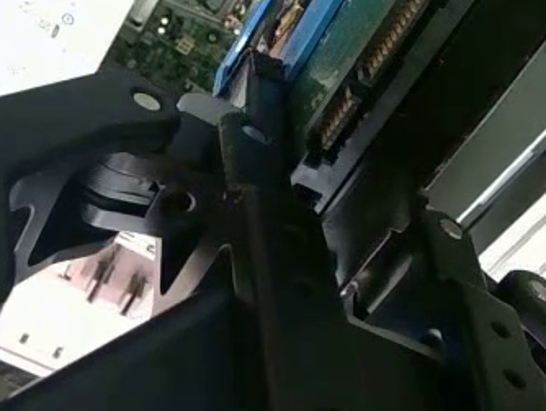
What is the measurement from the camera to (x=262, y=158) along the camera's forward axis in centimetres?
11.2

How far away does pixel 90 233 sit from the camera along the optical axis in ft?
0.345

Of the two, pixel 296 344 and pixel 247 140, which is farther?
pixel 247 140

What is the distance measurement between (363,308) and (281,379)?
5.7 centimetres

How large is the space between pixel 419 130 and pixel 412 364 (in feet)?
0.168

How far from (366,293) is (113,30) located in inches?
10.81

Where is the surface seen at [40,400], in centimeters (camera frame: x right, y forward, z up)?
(-2.2, 6.3, -1.8)

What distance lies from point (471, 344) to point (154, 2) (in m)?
0.444

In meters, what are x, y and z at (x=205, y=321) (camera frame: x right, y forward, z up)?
(-0.008, 0.079, -0.014)

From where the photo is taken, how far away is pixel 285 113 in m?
0.141

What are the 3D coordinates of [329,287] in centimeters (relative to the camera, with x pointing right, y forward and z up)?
(0.7, 8.5, -1.0)

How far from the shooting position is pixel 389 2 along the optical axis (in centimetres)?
11.9

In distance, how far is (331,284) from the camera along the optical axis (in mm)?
86

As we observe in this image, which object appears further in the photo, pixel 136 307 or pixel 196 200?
pixel 136 307

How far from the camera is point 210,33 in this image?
0.495m

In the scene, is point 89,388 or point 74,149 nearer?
point 89,388

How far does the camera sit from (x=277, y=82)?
0.490 feet

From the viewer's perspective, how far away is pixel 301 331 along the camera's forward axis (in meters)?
0.076

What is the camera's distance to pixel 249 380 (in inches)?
2.82

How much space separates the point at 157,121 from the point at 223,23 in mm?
402

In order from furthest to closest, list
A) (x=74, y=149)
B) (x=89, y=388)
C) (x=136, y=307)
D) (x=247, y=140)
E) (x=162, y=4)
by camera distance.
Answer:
(x=136, y=307) → (x=162, y=4) → (x=247, y=140) → (x=74, y=149) → (x=89, y=388)

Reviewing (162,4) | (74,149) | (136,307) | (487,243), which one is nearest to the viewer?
(74,149)
